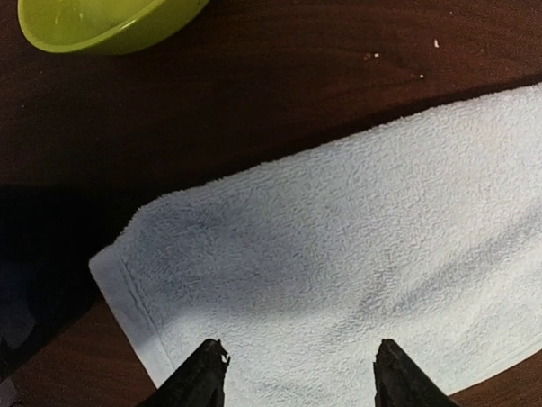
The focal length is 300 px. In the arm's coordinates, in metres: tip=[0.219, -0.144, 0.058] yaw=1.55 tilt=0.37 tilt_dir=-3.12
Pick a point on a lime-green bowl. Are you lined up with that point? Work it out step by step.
Lime-green bowl: pixel (101, 14)
Where the gripper would land: (299, 307)
Gap right in the picture: about -0.110 m
Gap up in the picture: about 0.154 m
Picture right, in the arm's axes = (cos(yaw), sin(yaw)) = (cos(1.55), sin(1.55)) = (0.021, 1.000)
Picture up, in the arm's axes = (-sin(yaw), cos(yaw)) = (-1.000, 0.021)
Move = gap right * picture right + gap up * picture up = -0.110 * (0.021, 1.000) + 0.154 * (-1.000, 0.021) = (-0.156, -0.107) m
Target = tip + move = (0.219, -0.144) + (-0.156, -0.107) = (0.063, -0.251) m
Distance to move = sqrt((-0.156)^2 + (-0.107)^2) = 0.189 m
Lined up (within 0.02 m)? 0.189 >= 0.02, so no
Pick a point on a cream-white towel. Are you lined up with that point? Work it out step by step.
Cream-white towel: pixel (420, 230)
Where the gripper would land: (299, 307)
Gap right in the picture: about 0.057 m
Gap up in the picture: about 0.036 m
Picture right, in the arm's axes = (cos(yaw), sin(yaw)) = (cos(1.55), sin(1.55)) = (0.021, 1.000)
Picture up, in the arm's axes = (-sin(yaw), cos(yaw)) = (-1.000, 0.021)
Move = gap right * picture right + gap up * picture up = 0.057 * (0.021, 1.000) + 0.036 * (-1.000, 0.021) = (-0.035, 0.058) m
Target = tip + move = (0.219, -0.144) + (-0.035, 0.058) = (0.184, -0.086) m
Distance to move = sqrt((-0.035)^2 + 0.058^2) = 0.068 m
Lined up (within 0.02 m)? 0.068 >= 0.02, so no
